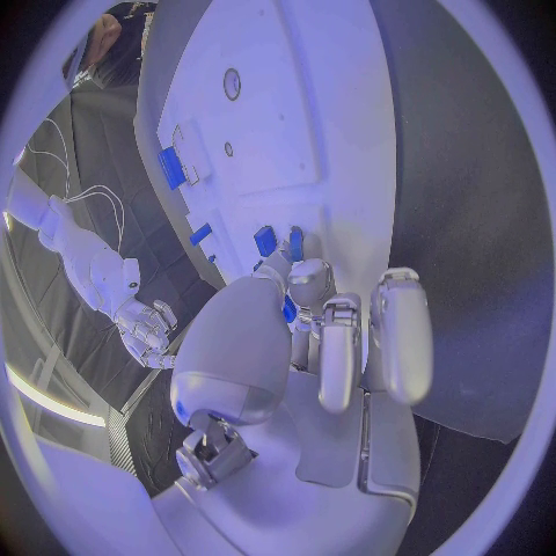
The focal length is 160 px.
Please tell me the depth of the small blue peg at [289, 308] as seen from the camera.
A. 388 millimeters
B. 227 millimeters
B.
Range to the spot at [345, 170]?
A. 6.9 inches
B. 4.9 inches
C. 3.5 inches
C.
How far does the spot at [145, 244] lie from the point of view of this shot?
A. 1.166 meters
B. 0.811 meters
B.
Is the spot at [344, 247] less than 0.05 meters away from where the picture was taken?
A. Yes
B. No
B.
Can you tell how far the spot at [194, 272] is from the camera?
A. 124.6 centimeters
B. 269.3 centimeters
A.
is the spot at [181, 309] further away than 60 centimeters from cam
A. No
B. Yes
B.
